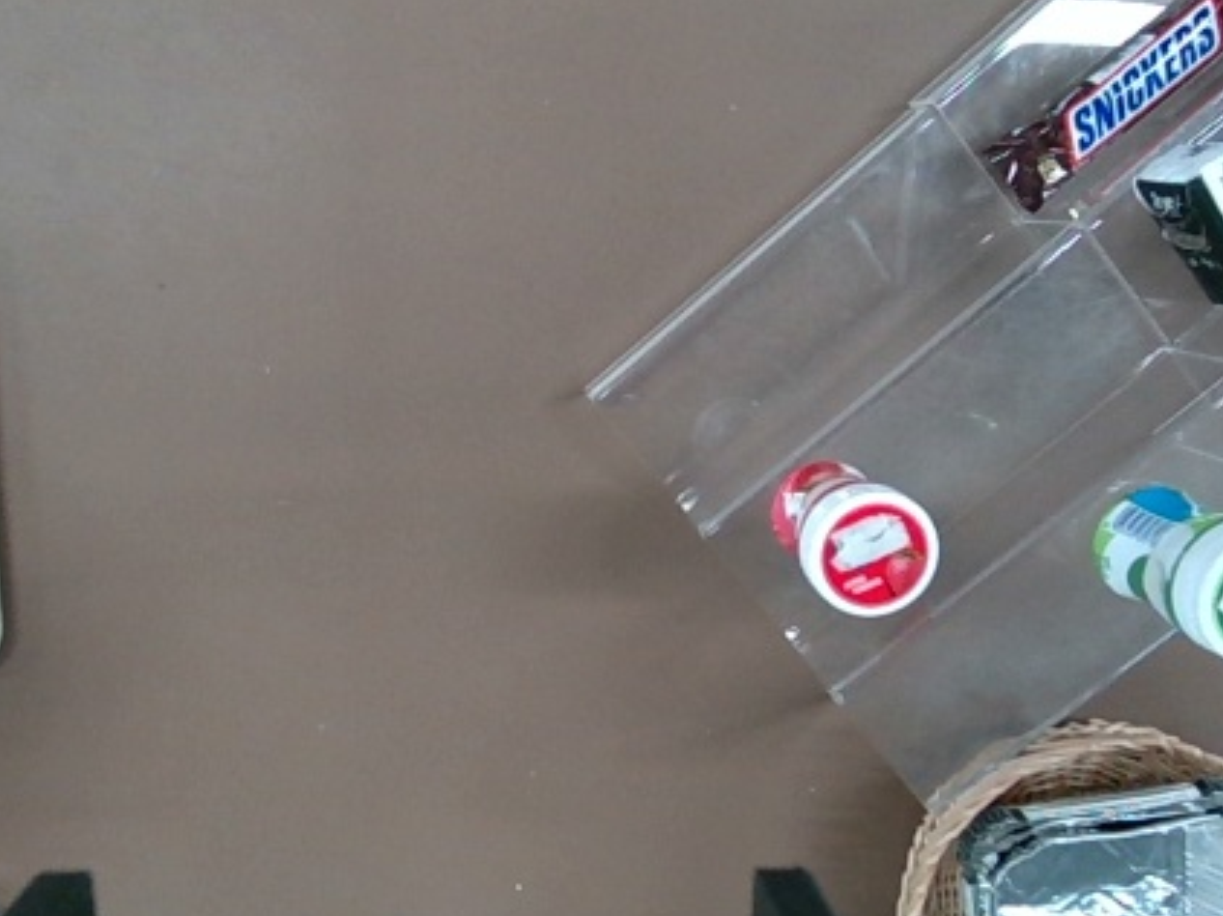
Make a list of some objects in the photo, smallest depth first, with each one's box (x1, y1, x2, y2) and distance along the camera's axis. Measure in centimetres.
- white cup with red label: [771, 461, 942, 617], 42.6 cm
- clear plastic bin: [591, 113, 1052, 533], 58.6 cm

